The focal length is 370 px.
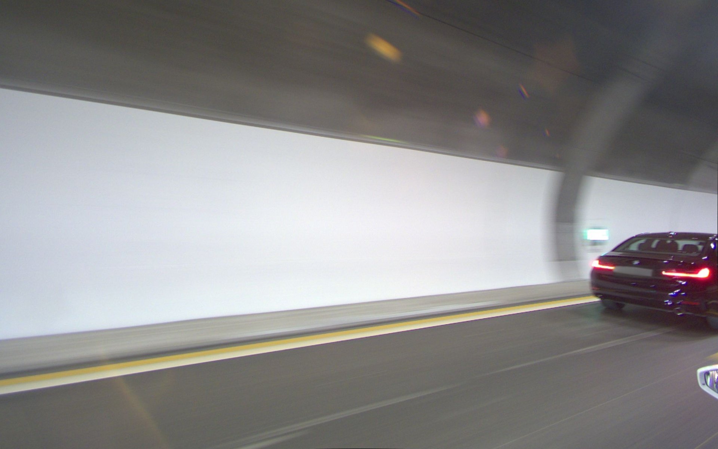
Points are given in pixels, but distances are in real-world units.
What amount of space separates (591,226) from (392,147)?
791 centimetres

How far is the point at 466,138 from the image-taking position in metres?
8.29

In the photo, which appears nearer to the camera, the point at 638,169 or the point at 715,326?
the point at 715,326

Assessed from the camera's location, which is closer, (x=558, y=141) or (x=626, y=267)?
(x=626, y=267)

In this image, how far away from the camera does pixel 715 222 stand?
16429 mm

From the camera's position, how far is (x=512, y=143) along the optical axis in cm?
901

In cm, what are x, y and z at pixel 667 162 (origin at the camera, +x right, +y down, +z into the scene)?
(1069, -218, 1286)

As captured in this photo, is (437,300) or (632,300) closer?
(632,300)

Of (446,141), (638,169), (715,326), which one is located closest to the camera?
(715,326)

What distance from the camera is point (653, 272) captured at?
15.9 ft

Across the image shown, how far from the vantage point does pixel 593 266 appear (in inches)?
211

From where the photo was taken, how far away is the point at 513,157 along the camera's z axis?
9.21 metres

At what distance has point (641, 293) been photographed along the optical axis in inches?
194

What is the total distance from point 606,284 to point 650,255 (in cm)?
74

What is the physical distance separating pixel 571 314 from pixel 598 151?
6.88 m

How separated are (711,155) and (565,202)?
8.06 m

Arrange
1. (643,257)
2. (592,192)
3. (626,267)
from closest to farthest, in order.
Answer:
1. (643,257)
2. (626,267)
3. (592,192)

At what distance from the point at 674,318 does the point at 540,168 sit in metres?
5.90

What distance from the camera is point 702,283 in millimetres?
4515

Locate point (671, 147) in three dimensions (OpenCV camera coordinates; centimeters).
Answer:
(1039, -256, 1236)

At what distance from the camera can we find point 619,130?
10.6 m

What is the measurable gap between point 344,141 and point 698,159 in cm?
1458

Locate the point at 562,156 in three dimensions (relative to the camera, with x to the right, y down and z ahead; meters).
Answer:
(5.55, -1.86, 10.16)
